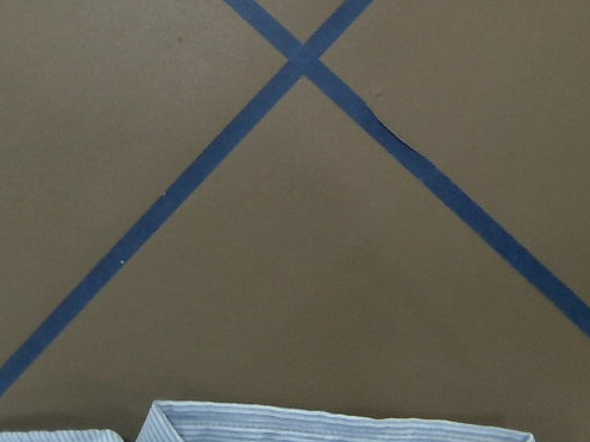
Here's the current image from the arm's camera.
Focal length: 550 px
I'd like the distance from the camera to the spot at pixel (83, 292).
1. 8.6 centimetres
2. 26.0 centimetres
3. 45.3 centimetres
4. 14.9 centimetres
2.
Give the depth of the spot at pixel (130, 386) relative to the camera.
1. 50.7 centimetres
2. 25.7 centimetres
2.
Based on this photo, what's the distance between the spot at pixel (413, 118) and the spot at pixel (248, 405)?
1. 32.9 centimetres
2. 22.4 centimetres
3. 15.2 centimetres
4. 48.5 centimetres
3.
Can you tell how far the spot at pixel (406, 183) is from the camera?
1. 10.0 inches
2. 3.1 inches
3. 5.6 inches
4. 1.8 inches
1.
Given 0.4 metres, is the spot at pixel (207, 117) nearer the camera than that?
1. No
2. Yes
2.
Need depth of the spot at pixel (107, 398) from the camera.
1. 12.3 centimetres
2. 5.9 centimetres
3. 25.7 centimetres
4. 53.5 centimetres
3.
